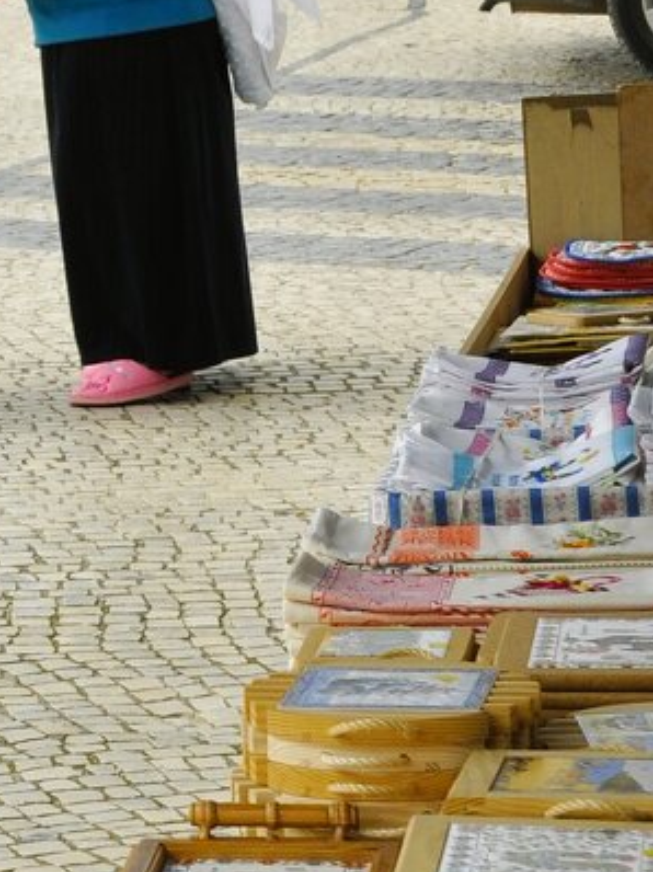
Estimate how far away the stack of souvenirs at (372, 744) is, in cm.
373.2
